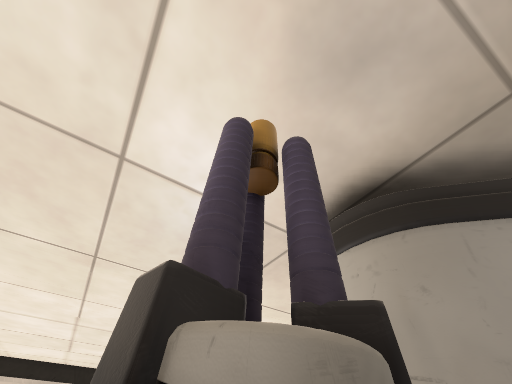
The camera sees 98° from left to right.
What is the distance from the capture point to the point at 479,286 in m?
0.166

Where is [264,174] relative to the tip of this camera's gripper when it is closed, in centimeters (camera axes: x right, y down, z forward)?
(0.0, 1.8, -2.2)

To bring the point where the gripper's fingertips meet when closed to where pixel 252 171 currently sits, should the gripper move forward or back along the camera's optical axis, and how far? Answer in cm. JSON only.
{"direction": "back", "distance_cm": 2.3}

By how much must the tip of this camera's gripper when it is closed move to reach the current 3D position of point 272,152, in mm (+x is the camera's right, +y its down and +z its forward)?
(5, 4, -9)

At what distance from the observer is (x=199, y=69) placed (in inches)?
8.23

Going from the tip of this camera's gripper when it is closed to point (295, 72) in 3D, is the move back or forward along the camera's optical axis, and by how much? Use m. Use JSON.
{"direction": "forward", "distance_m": 0.069}

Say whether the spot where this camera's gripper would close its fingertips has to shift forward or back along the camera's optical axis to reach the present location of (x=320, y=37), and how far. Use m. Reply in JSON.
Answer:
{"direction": "forward", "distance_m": 0.049}

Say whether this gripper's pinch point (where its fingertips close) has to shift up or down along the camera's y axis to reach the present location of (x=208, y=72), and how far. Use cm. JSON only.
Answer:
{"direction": "up", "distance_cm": 8.5}

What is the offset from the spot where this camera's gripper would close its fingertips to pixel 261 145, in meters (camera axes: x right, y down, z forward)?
(-0.001, 0.000, -0.010)

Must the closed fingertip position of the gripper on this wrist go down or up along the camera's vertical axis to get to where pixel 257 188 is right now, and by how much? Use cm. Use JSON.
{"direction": "down", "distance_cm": 2.5}

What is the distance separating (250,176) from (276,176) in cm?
1.4

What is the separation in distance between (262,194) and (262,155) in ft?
0.071

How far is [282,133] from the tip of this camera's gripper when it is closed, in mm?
121

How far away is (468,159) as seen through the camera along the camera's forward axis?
0.862 feet

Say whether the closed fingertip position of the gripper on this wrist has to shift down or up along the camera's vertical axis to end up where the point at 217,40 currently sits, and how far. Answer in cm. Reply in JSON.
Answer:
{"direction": "up", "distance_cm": 10.3}

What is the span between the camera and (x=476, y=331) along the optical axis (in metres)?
0.150

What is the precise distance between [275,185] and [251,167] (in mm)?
17

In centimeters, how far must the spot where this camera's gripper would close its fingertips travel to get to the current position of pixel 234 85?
11.3

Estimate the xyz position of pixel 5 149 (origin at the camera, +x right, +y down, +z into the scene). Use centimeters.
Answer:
(-31.7, -5.4, 28.3)

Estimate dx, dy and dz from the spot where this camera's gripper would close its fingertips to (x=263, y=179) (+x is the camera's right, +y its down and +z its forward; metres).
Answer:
(0.000, 0.020, -0.020)
